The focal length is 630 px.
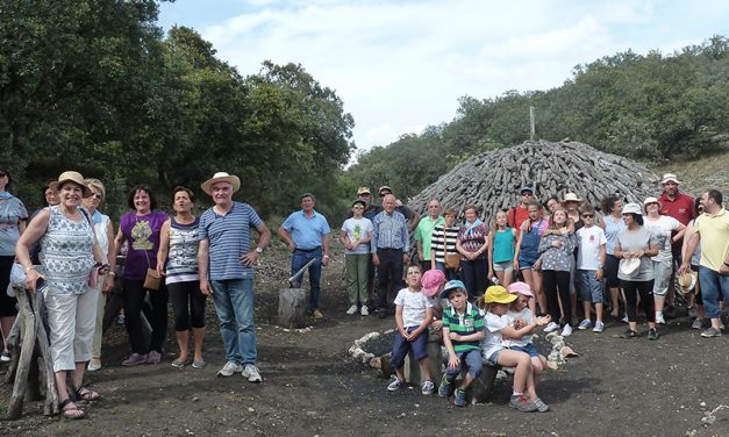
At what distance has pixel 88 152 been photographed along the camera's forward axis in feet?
42.0

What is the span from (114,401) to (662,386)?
188 inches

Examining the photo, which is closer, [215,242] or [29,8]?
[215,242]

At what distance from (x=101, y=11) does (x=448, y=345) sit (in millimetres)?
6936

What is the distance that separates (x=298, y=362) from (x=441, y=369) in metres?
1.65

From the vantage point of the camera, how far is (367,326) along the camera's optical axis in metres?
8.80

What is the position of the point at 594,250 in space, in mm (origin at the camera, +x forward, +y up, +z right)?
(7840, -400, 2877)

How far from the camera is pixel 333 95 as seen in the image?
42.1 metres

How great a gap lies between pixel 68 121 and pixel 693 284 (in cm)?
896

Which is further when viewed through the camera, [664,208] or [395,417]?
[664,208]

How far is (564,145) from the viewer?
11.4 meters

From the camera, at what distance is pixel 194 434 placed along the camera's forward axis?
4.46 metres

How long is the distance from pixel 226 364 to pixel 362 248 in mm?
3727

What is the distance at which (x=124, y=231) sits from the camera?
20.0 feet

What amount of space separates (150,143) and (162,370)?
23.0 ft

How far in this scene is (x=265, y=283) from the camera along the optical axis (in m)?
13.2

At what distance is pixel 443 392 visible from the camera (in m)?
5.63

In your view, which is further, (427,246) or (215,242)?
(427,246)

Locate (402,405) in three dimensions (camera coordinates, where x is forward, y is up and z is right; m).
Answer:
(5.47, -1.63, 0.33)

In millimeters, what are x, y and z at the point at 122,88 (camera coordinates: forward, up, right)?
(9109, 1882, -3511)

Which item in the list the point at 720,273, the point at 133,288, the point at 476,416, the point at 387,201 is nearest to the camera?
the point at 476,416

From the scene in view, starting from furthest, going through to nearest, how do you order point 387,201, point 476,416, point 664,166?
point 664,166 → point 387,201 → point 476,416

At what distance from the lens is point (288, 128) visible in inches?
916
